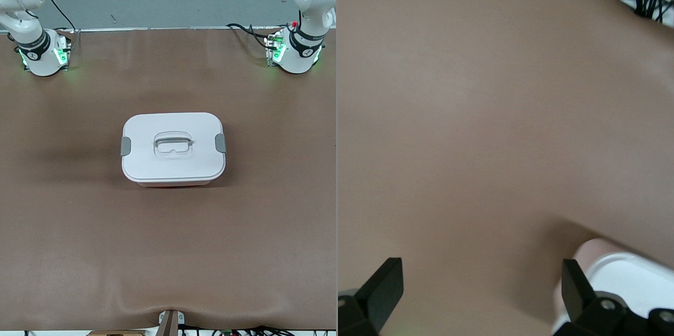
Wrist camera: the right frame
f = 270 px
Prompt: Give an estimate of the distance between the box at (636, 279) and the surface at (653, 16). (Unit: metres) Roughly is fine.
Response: It comes to 0.51 m.

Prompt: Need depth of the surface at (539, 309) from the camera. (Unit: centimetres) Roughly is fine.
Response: I'd say 65 cm.

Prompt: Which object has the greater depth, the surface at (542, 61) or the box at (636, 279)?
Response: I think the surface at (542, 61).

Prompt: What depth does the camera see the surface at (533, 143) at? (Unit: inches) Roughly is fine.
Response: The camera is 24 in from the surface at (533, 143).

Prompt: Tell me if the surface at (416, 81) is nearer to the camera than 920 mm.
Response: Yes

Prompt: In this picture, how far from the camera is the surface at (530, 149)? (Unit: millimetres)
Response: Somewhere near 604 mm.

